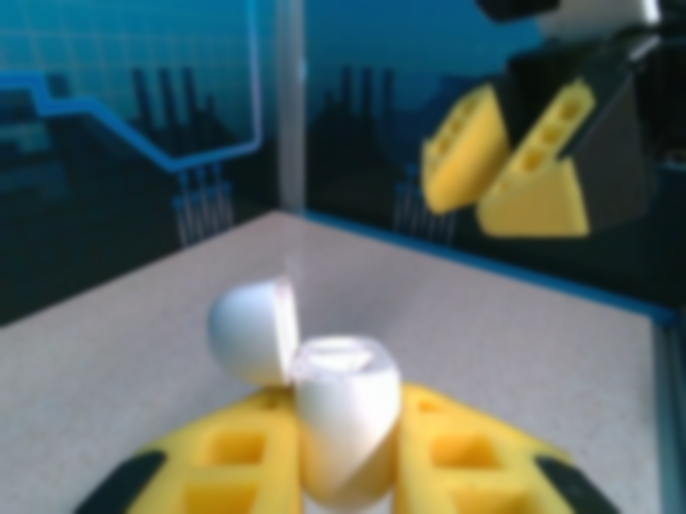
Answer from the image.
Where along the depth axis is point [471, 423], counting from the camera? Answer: ~73 mm
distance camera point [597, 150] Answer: ~149 mm
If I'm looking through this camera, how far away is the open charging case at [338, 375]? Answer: ~74 mm
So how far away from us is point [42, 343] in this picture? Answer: ~499 mm
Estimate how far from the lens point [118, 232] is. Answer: ~630 mm
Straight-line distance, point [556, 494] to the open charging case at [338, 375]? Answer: ~37 mm
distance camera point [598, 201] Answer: ~157 mm
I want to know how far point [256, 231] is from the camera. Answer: ~814 mm
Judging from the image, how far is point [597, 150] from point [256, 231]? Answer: ~714 mm
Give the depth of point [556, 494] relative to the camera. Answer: ~57 mm
